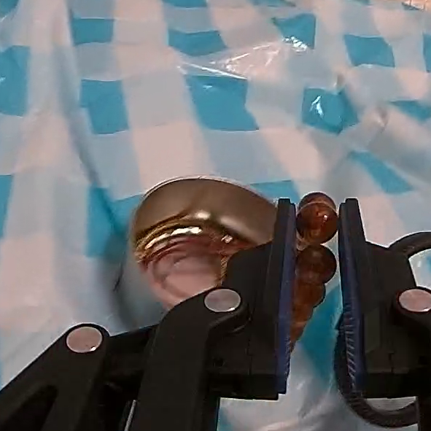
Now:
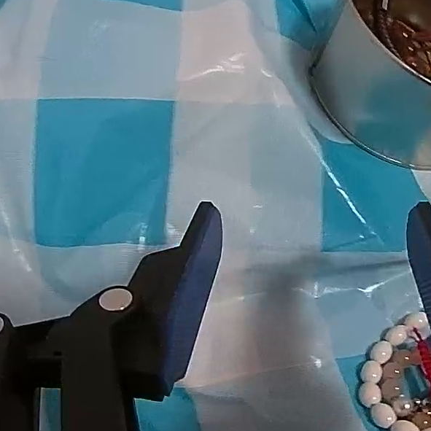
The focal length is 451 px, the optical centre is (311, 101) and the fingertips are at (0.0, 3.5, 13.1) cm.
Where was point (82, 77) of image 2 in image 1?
out of view
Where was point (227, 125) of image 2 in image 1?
[32, 349]
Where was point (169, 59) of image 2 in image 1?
out of view
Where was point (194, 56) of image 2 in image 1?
[6, 287]
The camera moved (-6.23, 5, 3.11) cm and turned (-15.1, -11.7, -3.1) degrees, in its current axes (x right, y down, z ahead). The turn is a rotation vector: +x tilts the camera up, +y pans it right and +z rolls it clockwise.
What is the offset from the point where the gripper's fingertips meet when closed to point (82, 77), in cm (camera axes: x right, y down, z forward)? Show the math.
Same point in image 1: out of view, so can't triangulate
Depth by eye ≈ 15.8 cm
Right of the camera ≈ -8.8 cm
Down from the camera ≈ -0.9 cm
From the fingertips = (right, down, depth) − fingertips = (-8.8, -0.9, 15.8) − (0.0, 3.5, 13.1) = (-8.8, -4.4, 2.7) cm
Between the fingers? no
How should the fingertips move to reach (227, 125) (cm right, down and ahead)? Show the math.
Same point in image 1: (32, 349)
Lens distortion: too large to triangulate
Depth by eye ≈ 16.8 cm
Right of the camera = (x − centre x) × depth / focal length = (227 − 311) × 16.8 / 451 = -3.1 cm
Down from the camera = (y − centre y) × depth / focal length = (125 − 101) × 16.8 / 451 = 0.9 cm
From the fingertips = (right, down, depth) − fingertips = (-3.1, 0.9, 16.8) − (0.0, 3.5, 13.1) = (-3.1, -2.6, 3.7) cm
Between the fingers? no
